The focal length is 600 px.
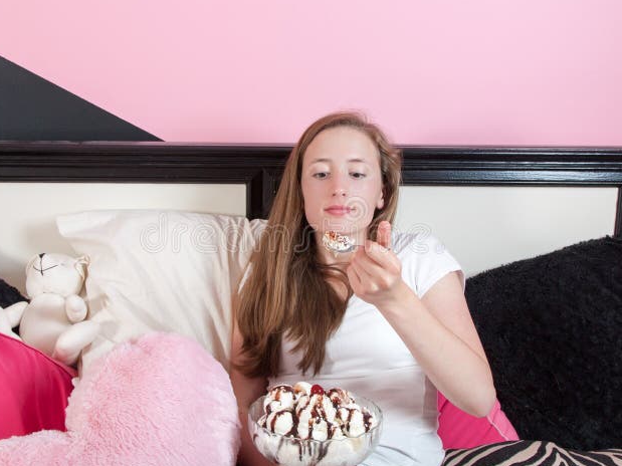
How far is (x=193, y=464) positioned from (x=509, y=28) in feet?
4.63

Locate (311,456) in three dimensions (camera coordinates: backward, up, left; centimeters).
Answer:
(-94, -35, 0)

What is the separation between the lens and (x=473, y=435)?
1387mm

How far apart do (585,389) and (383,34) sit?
1061mm

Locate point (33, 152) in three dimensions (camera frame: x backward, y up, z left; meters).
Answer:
(-1.60, 0.22, 0.76)

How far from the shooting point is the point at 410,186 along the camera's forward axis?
1.68 meters

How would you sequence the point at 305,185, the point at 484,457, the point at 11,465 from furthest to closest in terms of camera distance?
the point at 305,185, the point at 484,457, the point at 11,465

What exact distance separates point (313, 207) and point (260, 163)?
0.37 metres

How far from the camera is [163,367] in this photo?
1.12m

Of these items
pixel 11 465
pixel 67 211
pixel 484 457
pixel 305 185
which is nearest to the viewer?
pixel 11 465

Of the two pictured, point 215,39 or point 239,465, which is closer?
point 239,465

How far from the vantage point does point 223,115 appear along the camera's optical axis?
5.69 ft

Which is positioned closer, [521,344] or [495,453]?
[495,453]

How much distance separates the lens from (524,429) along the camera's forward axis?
57.0 inches

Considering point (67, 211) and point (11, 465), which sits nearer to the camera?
point (11, 465)

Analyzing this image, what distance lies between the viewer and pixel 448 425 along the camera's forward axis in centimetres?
142

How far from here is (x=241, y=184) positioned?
1676 mm

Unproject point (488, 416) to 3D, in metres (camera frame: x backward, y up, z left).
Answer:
(-1.40, -0.42, -0.41)

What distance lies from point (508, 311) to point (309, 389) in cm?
71

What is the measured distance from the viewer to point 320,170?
1.33m

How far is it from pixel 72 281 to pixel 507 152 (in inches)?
47.0

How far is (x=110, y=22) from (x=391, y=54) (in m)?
0.80

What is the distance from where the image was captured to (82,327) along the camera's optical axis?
1.33 m
